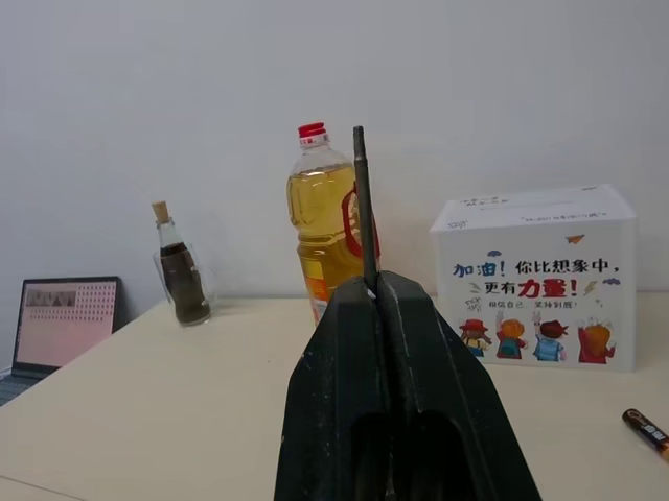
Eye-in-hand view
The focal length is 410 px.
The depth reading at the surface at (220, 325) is 0.65 m.
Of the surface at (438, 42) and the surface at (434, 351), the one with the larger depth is the surface at (438, 42).
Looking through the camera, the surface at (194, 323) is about 0.66 m away.
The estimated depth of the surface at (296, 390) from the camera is 0.07 m.
